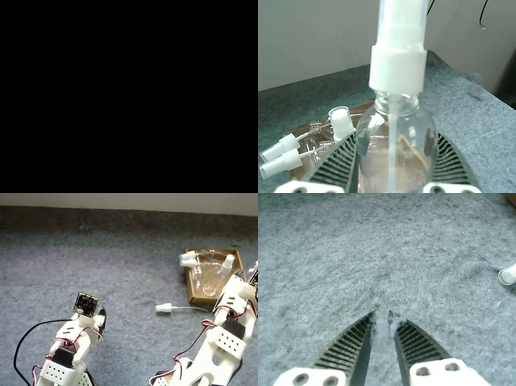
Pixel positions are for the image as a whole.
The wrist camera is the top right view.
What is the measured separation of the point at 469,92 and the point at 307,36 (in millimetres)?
377

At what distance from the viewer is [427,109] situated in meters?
0.38

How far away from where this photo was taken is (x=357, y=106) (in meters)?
0.31

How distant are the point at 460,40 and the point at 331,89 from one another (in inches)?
18.43

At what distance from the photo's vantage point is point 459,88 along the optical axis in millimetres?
435

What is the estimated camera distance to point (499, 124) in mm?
355

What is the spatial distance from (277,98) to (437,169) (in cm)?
39.0

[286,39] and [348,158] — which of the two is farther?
[286,39]

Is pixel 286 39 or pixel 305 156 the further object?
pixel 286 39

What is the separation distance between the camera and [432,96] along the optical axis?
0.41 m

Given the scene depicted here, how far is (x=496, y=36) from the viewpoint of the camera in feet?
2.36

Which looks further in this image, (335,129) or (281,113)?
(281,113)

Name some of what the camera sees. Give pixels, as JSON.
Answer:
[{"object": "clear bottle", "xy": [397, 136]}]

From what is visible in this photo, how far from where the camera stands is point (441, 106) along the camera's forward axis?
0.38 metres

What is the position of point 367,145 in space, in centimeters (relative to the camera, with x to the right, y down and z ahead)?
(-1.3, 2.7, 9.9)

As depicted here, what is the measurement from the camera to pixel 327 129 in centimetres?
26.6

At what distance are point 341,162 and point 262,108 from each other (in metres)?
0.35

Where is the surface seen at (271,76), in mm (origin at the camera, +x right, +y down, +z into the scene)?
(-256, -44, 389)
